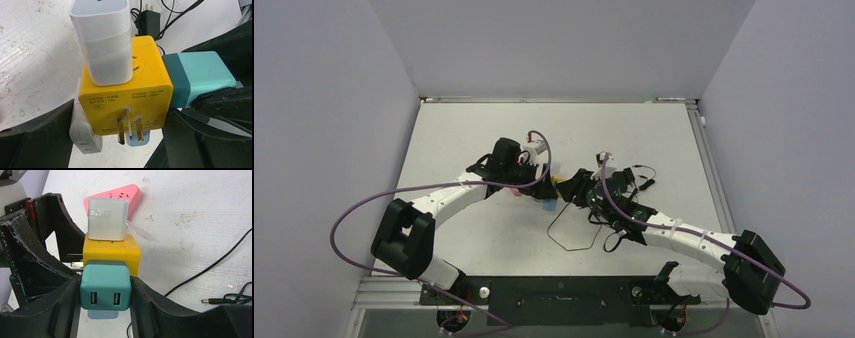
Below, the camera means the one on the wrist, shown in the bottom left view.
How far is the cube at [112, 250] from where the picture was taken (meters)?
Estimated at 0.160 meters.
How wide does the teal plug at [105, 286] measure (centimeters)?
roughly 3.8 centimeters
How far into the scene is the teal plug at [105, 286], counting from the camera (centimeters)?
The depth is 12.1 centimeters.
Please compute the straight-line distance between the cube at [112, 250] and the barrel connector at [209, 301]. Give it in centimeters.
~16.5 centimeters
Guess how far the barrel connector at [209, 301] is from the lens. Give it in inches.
8.8 inches or so.
